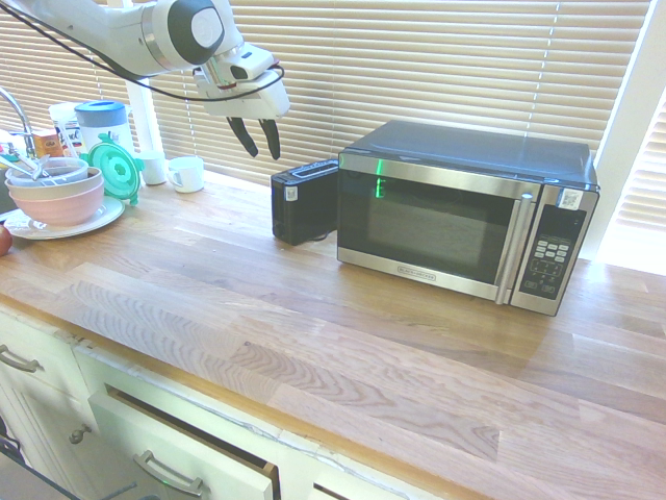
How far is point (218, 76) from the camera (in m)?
0.69
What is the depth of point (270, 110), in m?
0.72
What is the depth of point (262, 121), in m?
0.76
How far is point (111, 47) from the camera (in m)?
0.60
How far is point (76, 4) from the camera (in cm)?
53.7
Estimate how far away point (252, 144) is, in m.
0.85
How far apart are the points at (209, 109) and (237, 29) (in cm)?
18.0
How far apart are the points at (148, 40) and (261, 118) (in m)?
0.23
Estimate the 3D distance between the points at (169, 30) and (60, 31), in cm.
13.8
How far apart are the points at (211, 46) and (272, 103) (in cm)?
13.3
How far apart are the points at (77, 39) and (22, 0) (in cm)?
13.9
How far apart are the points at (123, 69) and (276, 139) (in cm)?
27.5
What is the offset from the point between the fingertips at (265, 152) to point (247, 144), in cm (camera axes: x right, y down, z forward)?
-3.8, -1.6, -0.4
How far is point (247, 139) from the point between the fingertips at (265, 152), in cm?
4.6
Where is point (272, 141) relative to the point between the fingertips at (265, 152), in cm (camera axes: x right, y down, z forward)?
2.1, -0.9, -5.4
